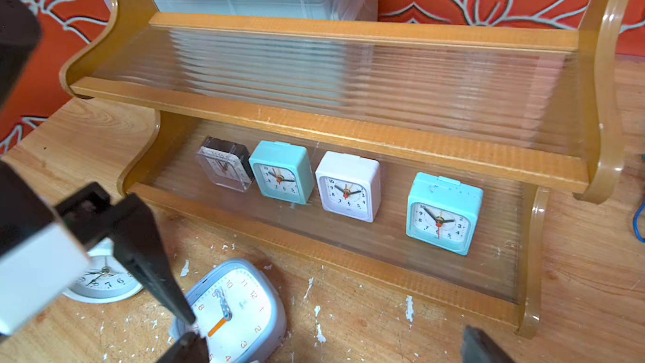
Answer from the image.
### To place the teal clock at column 445, row 203 at the white clock at column 105, row 285, which direction across the image would it travel, left or right?
left

### Which is it in the photo: is the teal clock at column 445, row 203 up or down from the white clock at column 105, row 285?
up

### Quick check: if the gripper pushes 8 centimetres straight ahead, do the fingertips stop short of the teal clock at column 445, row 203?
Yes.

